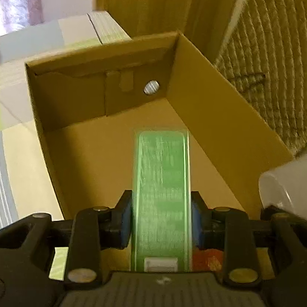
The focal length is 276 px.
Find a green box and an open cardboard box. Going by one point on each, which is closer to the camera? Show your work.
Green box: at (162, 190), depth ≈ 12.7 cm
Open cardboard box: at (228, 101), depth ≈ 32.3 cm
Compare the depths: 12.7 < 32.3
Closer to the camera: green box
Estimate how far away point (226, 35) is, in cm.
98.9
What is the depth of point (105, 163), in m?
0.371
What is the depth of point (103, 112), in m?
0.414
